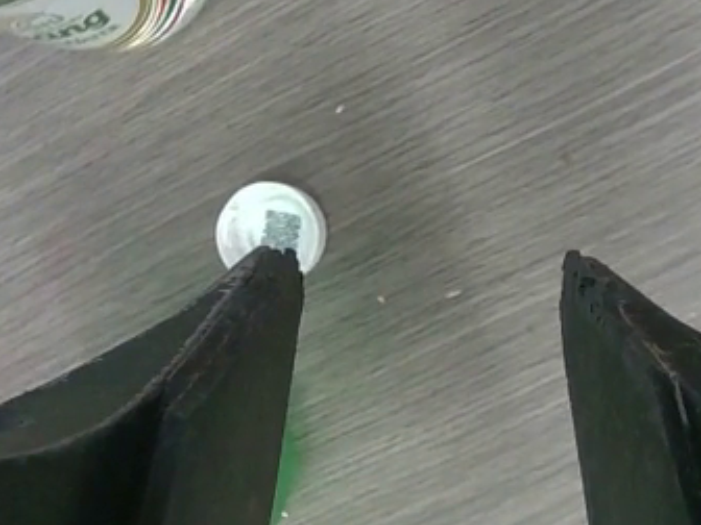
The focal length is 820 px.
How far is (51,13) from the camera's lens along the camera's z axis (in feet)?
0.630

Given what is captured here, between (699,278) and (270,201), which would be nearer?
(699,278)

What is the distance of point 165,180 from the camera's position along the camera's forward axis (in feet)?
0.851

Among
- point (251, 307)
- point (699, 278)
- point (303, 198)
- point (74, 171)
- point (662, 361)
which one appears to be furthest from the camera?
point (74, 171)

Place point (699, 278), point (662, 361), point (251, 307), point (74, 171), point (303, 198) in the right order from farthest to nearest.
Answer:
point (74, 171)
point (303, 198)
point (699, 278)
point (251, 307)
point (662, 361)

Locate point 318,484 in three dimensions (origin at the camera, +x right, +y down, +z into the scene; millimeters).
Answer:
(-9, 66, 256)

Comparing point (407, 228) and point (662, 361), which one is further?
point (407, 228)

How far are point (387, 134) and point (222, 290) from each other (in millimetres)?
124

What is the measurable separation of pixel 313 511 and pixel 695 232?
0.140 meters

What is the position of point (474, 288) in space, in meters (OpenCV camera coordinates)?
(0.036, 0.007, 0.239)

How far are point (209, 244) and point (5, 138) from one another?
7.7 cm

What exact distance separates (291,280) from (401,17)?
0.389ft

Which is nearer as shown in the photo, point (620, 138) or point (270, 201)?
point (620, 138)

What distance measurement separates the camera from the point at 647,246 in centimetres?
22.5

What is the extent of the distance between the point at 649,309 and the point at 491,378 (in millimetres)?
131

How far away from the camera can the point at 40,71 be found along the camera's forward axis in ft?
0.876

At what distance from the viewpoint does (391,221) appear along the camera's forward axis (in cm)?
24.3

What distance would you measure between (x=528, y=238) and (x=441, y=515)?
8.6 centimetres

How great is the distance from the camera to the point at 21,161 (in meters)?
0.271

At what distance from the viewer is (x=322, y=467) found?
256 millimetres

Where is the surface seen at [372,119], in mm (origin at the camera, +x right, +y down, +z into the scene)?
(7, -42, 241)

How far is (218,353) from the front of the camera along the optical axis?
0.334ft

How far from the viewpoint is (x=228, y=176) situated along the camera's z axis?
25.4cm
